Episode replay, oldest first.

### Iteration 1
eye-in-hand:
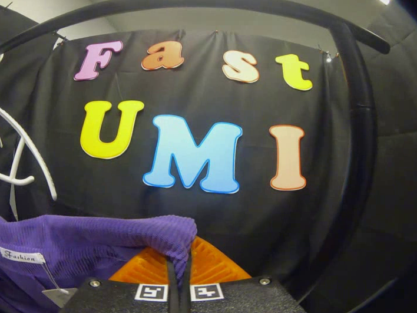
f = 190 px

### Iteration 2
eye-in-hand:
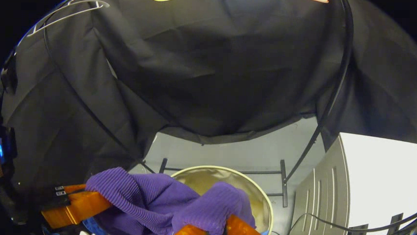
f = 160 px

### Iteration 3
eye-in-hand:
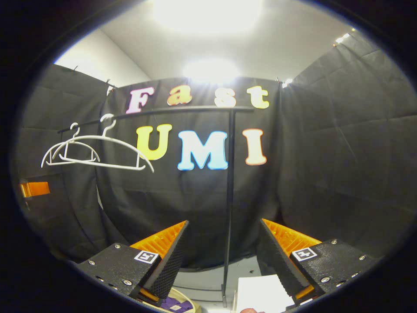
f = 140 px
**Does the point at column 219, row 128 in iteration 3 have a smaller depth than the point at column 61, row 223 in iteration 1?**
No.

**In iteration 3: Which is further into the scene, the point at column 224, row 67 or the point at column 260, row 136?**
The point at column 224, row 67.

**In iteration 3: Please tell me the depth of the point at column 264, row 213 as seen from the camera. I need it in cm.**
100.0 cm.

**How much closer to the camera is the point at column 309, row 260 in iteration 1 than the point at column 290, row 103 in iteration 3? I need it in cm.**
22.2 cm.

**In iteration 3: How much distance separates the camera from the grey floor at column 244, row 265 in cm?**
93.9 cm.

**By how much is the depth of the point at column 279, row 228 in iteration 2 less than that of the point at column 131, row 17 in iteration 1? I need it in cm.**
106.1 cm.

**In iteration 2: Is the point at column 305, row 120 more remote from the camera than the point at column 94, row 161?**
Yes.

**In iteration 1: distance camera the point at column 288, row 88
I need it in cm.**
78.3 cm.

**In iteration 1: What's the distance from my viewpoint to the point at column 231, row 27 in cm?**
191.0 cm.

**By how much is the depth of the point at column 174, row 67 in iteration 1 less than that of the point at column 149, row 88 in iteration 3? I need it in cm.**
32.5 cm.

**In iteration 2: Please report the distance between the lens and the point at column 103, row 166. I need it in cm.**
99.5 cm.

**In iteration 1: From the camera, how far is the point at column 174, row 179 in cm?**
69.2 cm.

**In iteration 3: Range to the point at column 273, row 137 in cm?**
101.1 cm.

